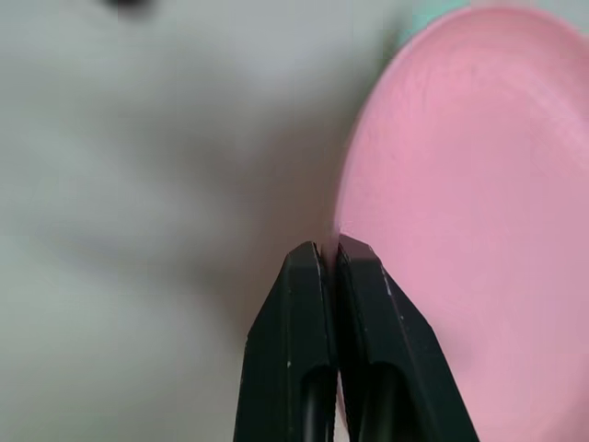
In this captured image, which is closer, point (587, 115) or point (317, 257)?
point (317, 257)

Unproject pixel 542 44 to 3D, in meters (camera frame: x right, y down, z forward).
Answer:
(0.103, -0.072, 0.146)

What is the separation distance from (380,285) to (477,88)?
0.111 m

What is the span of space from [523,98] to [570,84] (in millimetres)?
26

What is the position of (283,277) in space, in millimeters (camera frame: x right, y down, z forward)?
(-1, 12, 75)

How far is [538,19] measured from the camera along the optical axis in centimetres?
13.8

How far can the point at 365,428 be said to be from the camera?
0.212 ft

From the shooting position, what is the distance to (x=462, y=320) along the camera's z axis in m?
0.129

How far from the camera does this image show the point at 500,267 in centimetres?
13.9

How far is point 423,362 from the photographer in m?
0.060

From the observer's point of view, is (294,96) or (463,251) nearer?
(463,251)

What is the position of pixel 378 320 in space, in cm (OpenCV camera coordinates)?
(1.6, 1.8, 6.5)

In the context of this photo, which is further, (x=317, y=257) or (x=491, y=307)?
(x=491, y=307)

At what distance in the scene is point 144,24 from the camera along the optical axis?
16.9 cm

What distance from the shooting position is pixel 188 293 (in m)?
0.144

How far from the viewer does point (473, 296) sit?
13.2cm

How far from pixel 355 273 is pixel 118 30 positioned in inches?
6.33

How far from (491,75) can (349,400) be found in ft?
0.452

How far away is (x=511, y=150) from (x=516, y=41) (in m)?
0.042

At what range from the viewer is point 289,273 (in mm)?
75

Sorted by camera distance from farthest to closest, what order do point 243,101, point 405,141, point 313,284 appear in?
point 243,101
point 405,141
point 313,284

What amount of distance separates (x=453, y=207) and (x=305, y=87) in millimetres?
106

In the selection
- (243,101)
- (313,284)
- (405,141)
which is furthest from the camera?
(243,101)
